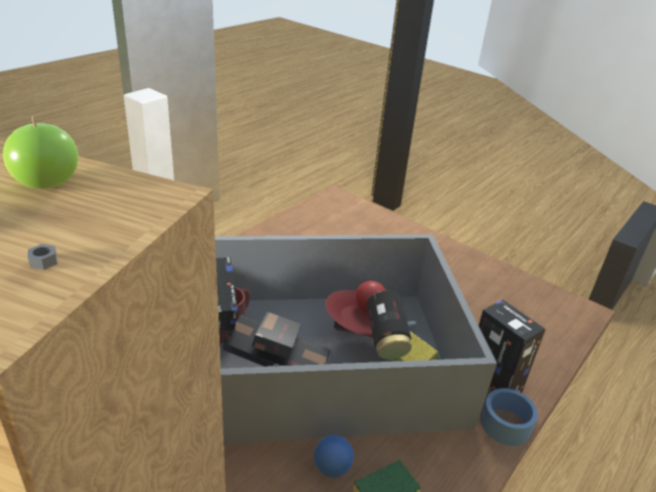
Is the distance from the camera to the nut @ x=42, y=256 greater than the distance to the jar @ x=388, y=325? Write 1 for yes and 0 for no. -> 0
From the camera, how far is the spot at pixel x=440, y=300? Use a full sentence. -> The z-distance from the camera to the spot at pixel x=440, y=300 is 1240 mm.
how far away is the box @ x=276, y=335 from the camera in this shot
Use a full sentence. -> The distance between the lens and the box @ x=276, y=335 is 1087 mm.
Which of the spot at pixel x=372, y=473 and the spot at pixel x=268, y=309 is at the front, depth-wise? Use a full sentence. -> Looking at the spot at pixel x=372, y=473 and the spot at pixel x=268, y=309, what sits nearer the lens is the spot at pixel x=372, y=473.
